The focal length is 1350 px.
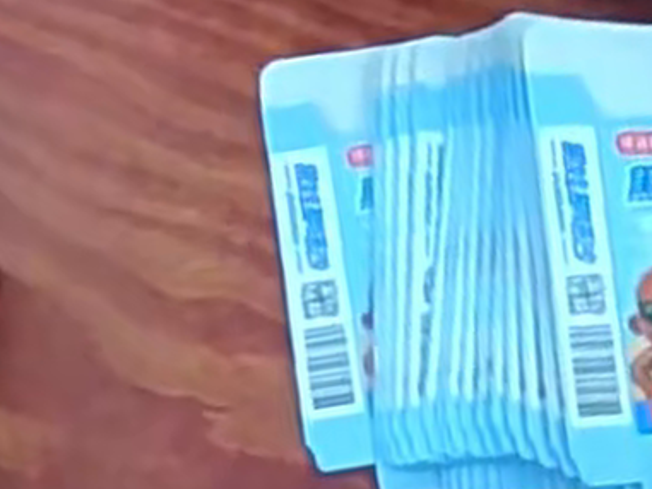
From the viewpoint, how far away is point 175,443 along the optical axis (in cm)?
40.8

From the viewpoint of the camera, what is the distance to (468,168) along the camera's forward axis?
1.318ft

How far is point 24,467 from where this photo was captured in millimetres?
411

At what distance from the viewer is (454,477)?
1.277 feet

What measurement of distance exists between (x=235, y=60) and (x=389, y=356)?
0.365 feet

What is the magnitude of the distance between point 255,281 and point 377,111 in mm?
65

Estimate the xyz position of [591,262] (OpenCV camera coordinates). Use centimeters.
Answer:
(7.4, 0.5, 37.3)

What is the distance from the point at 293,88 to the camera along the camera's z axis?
1.420 feet

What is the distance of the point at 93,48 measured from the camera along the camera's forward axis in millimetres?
444

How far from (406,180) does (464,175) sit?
2.0 cm

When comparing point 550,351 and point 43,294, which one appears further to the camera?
point 43,294

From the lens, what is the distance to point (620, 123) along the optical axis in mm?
384

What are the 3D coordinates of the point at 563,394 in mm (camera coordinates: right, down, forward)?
(65, 41, 365)

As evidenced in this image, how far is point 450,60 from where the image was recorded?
41.4cm

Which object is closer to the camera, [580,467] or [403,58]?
[580,467]

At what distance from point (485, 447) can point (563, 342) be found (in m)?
0.037

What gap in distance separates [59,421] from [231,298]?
2.51 inches

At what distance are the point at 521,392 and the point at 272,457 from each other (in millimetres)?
79

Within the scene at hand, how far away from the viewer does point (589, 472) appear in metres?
0.361

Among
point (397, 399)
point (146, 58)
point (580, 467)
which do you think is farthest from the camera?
point (146, 58)

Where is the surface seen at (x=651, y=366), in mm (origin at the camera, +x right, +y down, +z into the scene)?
(89, 34, 369)

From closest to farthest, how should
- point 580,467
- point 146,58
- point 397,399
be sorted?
point 580,467, point 397,399, point 146,58
